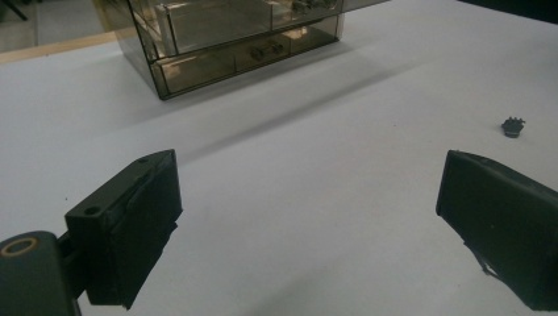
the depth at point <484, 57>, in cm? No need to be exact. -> 33
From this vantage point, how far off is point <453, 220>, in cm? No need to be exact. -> 9
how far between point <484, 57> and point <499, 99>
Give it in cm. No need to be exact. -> 10
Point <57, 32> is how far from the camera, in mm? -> 2030
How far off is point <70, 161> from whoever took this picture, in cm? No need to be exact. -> 21
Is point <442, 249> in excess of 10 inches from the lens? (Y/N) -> N
